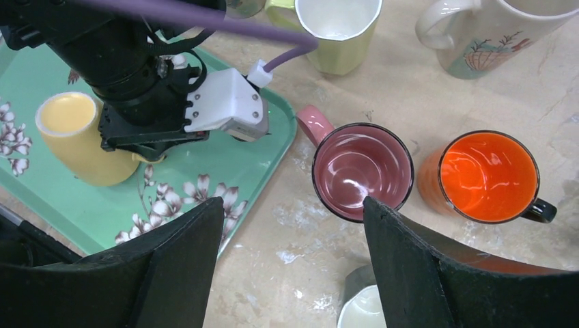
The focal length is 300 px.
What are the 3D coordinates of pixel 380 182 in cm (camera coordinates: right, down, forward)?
(10.3, 1.8, 35.8)

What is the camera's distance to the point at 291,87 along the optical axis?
392mm

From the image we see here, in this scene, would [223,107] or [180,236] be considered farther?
[223,107]

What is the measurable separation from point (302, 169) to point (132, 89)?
0.699ft

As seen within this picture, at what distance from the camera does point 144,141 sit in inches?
10.61

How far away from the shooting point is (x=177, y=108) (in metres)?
0.265

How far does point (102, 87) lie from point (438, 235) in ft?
0.788

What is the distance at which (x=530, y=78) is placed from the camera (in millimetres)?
359

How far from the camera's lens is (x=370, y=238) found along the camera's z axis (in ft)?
0.453

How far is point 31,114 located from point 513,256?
67.0 cm

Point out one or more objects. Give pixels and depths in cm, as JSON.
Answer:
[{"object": "pink mug", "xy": [362, 171], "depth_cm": 36.3}]

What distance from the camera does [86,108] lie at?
0.292 meters

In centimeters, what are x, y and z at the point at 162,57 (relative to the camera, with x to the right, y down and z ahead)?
(-11.2, -9.4, 24.9)

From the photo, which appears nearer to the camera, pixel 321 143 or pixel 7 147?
pixel 321 143

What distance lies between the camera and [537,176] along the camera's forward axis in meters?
0.266

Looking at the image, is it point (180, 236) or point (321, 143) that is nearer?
point (180, 236)

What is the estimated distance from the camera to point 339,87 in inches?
15.15

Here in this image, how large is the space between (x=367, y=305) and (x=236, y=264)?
18.1 cm
